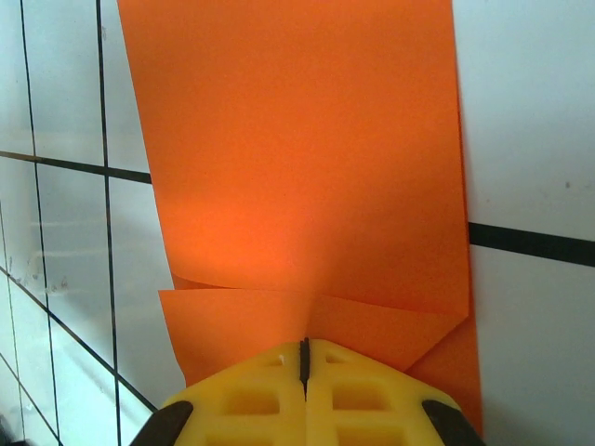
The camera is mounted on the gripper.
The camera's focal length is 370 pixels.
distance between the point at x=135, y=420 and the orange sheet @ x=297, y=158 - 0.158 meters
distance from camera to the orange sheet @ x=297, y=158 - 0.090 meters
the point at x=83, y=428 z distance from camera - 0.225 meters
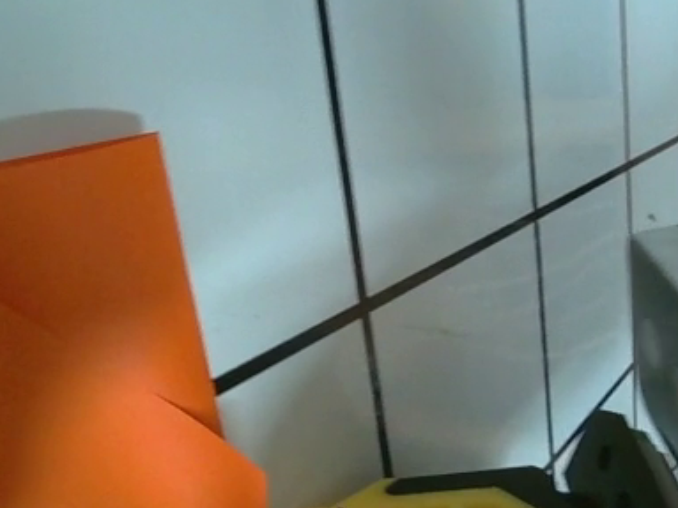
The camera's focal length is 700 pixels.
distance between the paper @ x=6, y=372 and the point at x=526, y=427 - 0.194 meters
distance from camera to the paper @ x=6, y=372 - 0.105 meters
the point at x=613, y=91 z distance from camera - 0.300 meters
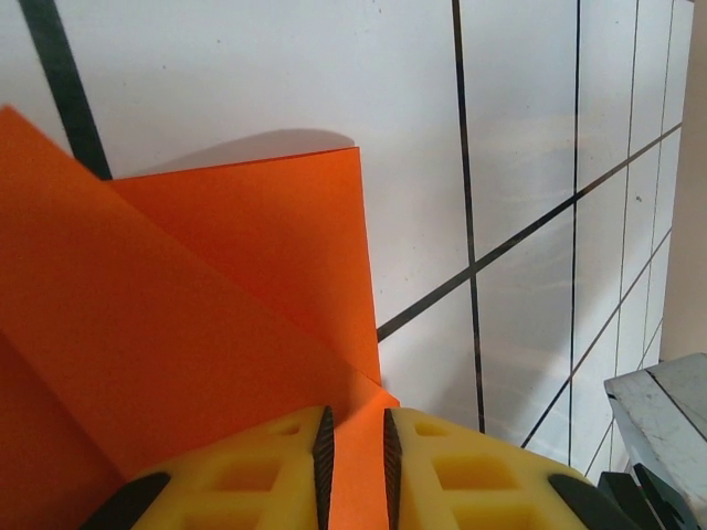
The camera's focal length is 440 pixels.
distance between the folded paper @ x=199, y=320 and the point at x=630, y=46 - 0.284 meters
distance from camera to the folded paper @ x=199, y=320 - 0.072 meters
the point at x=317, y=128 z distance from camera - 0.088 meters
